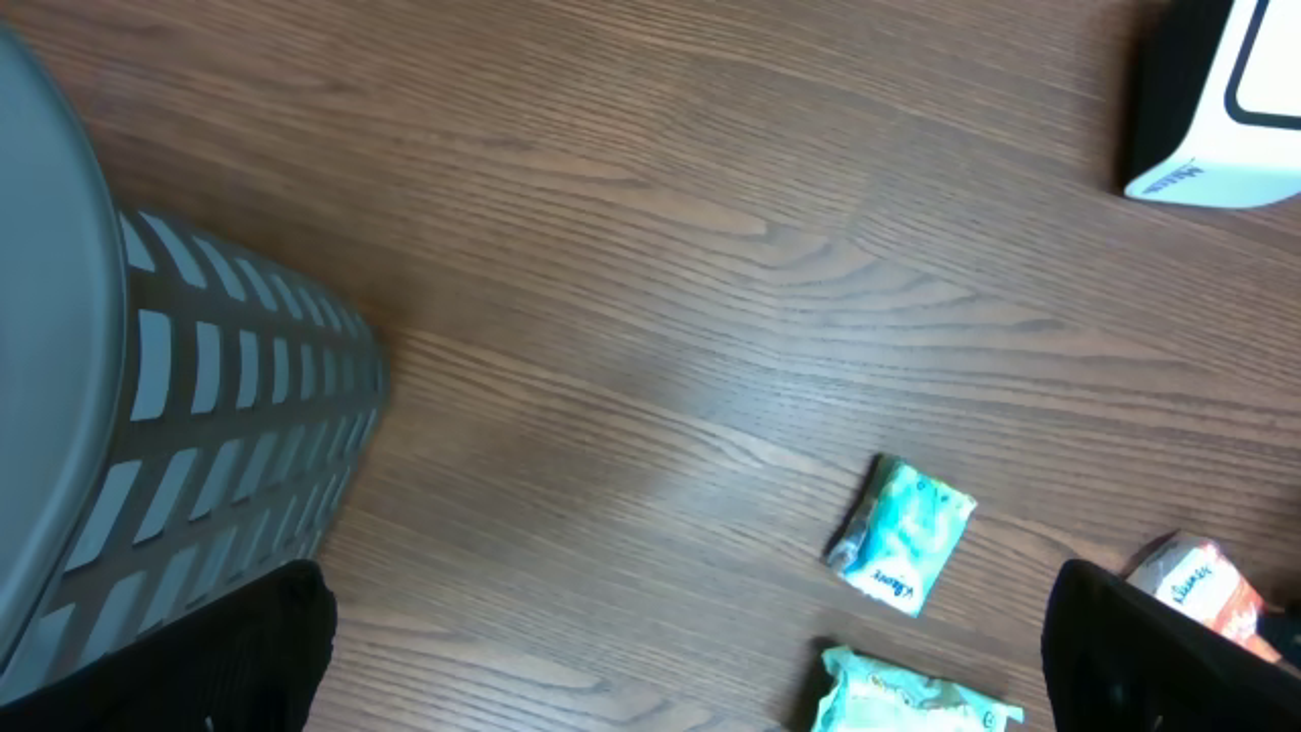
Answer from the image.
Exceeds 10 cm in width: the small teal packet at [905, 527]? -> No
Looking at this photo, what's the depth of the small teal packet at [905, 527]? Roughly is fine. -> 35 cm
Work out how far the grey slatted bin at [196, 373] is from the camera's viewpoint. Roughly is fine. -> 17 cm
